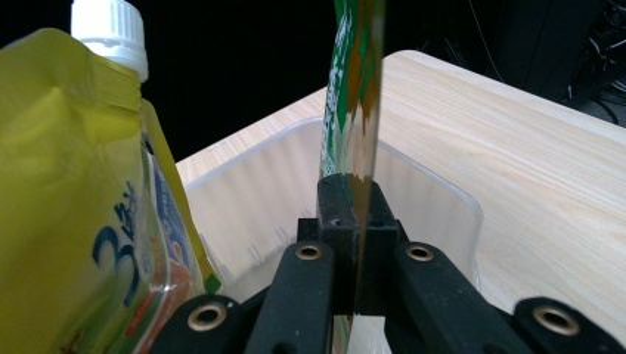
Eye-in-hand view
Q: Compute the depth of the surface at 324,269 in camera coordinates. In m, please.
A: About 0.065 metres.
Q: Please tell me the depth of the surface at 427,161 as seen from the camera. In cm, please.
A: About 29.8 centimetres.
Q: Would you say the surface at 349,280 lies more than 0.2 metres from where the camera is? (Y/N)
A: N.
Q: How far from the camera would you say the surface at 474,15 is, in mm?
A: About 1120 millimetres.
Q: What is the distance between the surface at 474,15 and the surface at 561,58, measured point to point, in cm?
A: About 31.2 centimetres.
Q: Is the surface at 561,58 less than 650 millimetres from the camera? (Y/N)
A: N.
